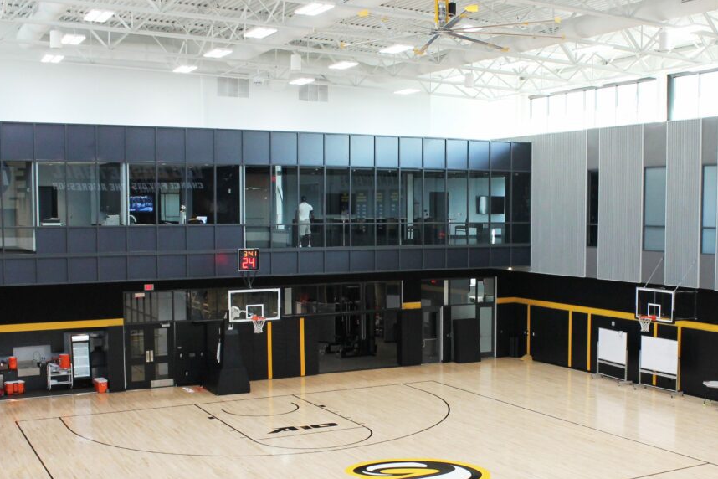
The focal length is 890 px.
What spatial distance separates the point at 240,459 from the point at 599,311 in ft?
50.3

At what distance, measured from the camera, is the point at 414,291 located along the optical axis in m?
33.7

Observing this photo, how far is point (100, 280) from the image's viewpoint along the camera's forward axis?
27.6 metres

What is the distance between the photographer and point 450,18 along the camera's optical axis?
62.1ft

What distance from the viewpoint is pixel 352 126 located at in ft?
124

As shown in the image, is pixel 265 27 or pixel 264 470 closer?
pixel 264 470

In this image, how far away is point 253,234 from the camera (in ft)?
97.3

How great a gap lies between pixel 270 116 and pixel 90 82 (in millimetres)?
6802

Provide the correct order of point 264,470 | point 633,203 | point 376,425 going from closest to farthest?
point 264,470 < point 376,425 < point 633,203

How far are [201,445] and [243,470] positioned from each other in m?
2.58

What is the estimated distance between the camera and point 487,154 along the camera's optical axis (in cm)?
3330

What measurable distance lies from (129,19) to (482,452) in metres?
18.3

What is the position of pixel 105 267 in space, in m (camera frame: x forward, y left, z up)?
(27.65, 7.56, -0.86)

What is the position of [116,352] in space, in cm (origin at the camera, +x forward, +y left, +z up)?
(2958, 779, -368)

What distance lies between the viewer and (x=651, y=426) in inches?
926

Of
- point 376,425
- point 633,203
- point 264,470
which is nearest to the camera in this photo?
point 264,470

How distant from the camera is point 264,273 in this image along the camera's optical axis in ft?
97.2

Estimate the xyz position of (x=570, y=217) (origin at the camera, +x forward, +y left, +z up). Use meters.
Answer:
(31.38, -7.51, 0.80)

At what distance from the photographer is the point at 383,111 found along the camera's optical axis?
38605 millimetres

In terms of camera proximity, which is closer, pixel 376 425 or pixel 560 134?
pixel 376 425

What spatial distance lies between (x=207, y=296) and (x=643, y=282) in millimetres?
14463

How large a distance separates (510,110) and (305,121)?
35.7 ft

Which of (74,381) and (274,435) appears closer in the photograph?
(274,435)
